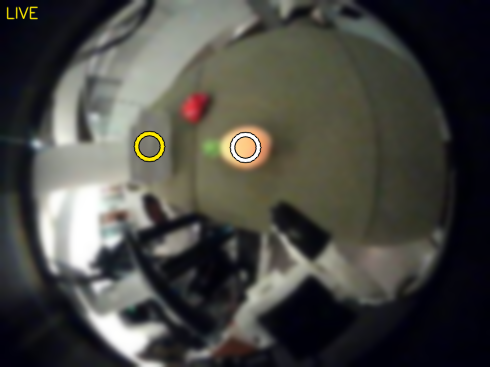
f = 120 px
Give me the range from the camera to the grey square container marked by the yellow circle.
The depth is 0.401 m.
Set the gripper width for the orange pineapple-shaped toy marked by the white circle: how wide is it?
That'd be about 0.071 m.
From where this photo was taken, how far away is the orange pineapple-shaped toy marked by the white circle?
The depth is 0.202 m.
